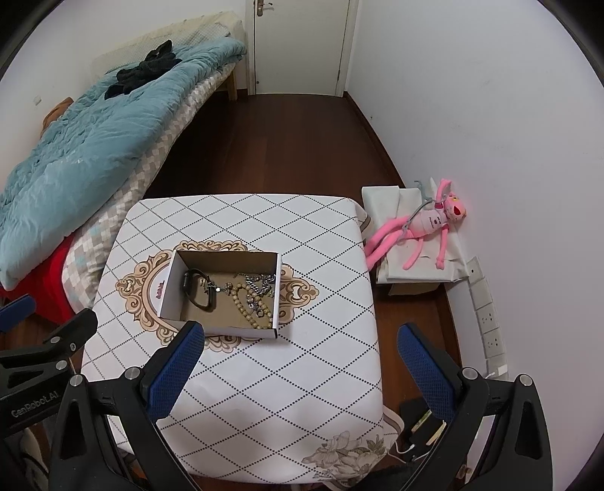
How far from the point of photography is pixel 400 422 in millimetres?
365

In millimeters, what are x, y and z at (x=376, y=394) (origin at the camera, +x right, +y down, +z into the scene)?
(122, 219, 313)

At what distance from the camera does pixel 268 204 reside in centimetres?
49.8

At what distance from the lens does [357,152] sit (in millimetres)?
1396

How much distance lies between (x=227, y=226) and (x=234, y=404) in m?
0.336

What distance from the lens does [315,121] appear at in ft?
5.188

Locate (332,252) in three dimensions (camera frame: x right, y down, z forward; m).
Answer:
(0.061, -0.008, 0.444)

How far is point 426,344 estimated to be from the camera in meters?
0.084

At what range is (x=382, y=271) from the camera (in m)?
0.725

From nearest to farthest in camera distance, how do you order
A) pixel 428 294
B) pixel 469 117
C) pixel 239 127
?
pixel 469 117 → pixel 428 294 → pixel 239 127

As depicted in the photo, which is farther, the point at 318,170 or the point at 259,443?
the point at 318,170

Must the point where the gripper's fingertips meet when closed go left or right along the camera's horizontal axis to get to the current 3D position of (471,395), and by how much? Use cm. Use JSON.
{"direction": "right", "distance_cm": 5.7}

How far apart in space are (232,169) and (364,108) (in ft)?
3.725

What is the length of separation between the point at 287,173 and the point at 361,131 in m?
0.817

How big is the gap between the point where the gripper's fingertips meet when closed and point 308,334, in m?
0.250

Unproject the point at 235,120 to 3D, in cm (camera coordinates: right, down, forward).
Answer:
(-50.7, -106.8, 154.5)

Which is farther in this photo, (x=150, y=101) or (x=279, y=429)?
(x=150, y=101)

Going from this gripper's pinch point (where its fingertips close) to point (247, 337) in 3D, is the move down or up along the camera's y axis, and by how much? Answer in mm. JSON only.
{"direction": "down", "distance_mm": 93}

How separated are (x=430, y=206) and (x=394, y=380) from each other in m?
0.658

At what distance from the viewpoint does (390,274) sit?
27.57 inches

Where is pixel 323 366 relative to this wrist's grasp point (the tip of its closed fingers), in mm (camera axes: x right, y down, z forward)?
(35, 134, 208)

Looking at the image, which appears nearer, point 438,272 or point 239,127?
point 438,272

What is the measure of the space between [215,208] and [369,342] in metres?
0.410

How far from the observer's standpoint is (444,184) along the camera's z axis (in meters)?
0.716

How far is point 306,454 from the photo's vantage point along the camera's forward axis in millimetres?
259

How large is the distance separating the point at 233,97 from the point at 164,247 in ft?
6.488

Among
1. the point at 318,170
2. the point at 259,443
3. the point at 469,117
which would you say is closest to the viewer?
the point at 259,443
